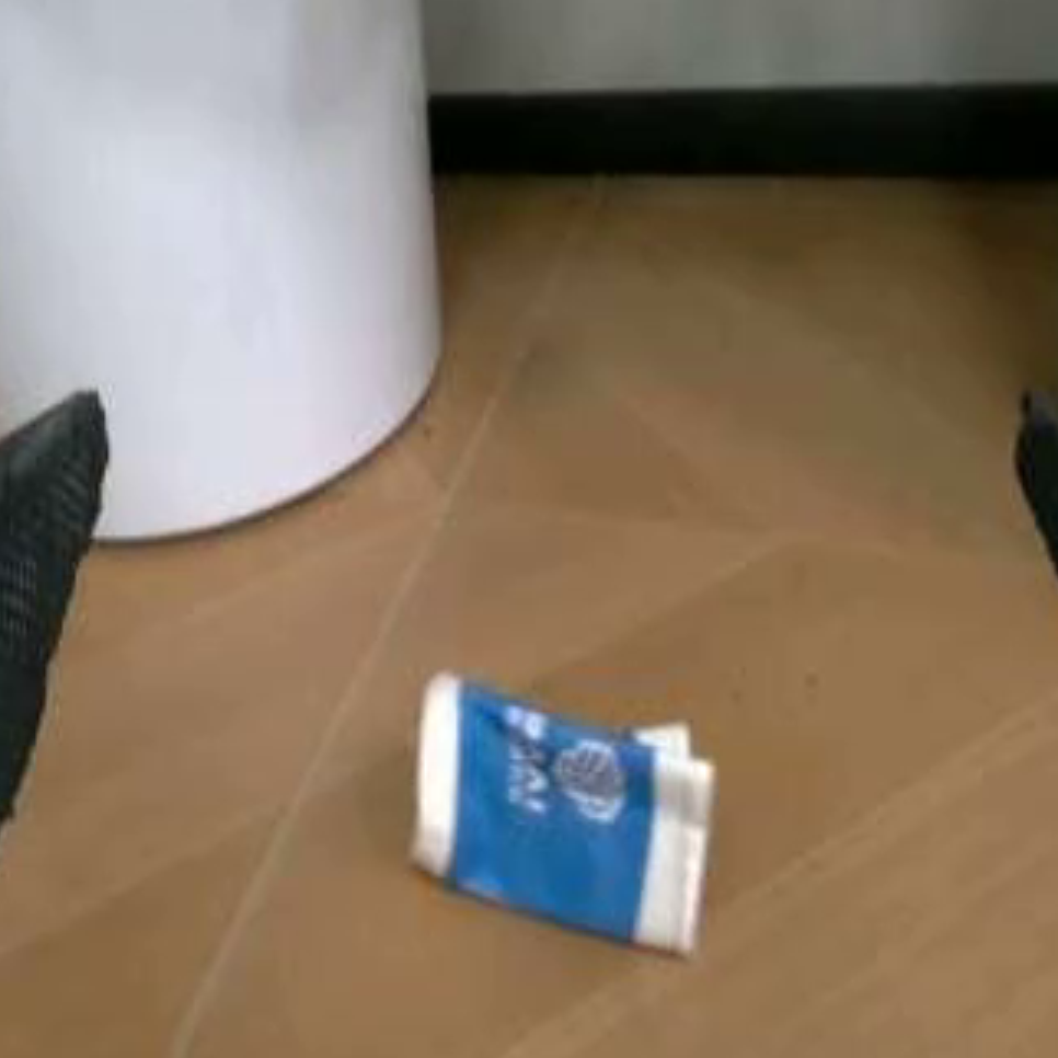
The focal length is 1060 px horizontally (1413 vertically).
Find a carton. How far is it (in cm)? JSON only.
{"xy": [560, 816], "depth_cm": 41.7}
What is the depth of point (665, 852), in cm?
40.1
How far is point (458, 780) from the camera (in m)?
0.425
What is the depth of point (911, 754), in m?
0.466
